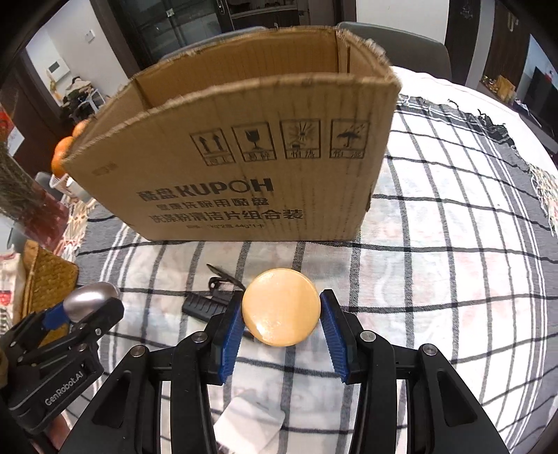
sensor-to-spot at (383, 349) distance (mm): 64
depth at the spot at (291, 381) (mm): 150
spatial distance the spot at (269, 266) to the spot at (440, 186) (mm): 221
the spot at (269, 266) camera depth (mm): 194
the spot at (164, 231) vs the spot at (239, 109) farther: spot at (164, 231)
